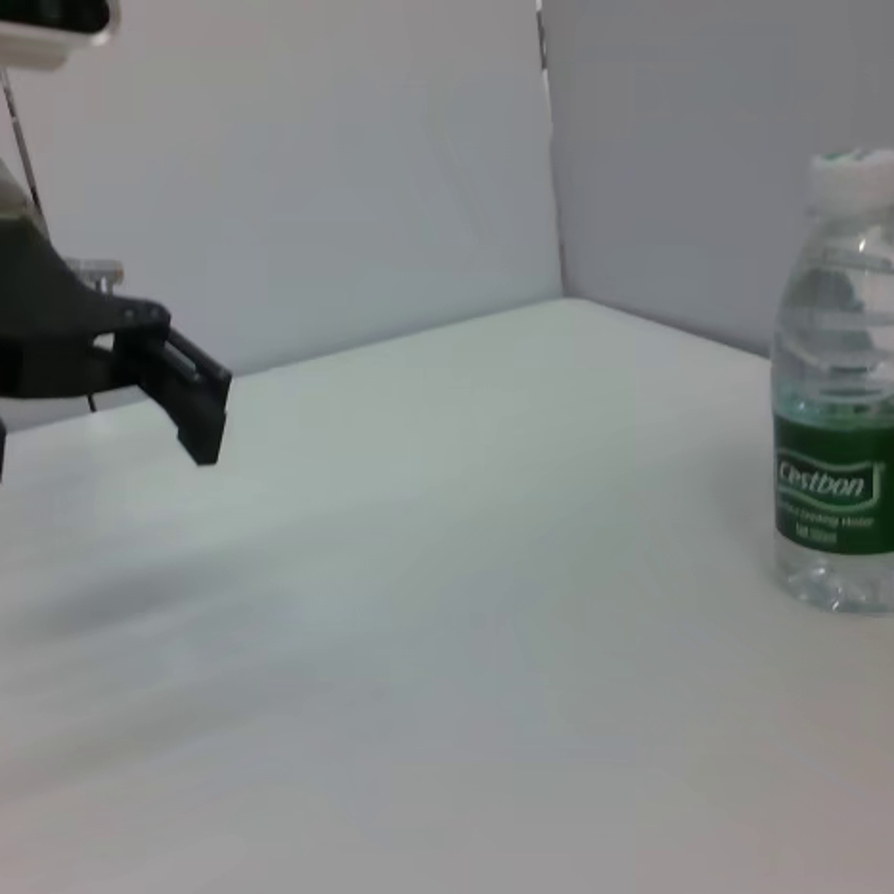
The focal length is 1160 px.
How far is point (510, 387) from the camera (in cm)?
78.4
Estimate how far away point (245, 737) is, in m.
0.447
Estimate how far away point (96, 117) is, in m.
0.814
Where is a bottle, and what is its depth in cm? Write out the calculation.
Location: (856, 362)
Edges: (855, 152), (855, 611)
Apparent size = 611 - 152 = 459 px
True size ≈ 17.6 cm
Depth = focal length * true size / apparent size = 1160 * 17.6 / 459 = 44.5 cm
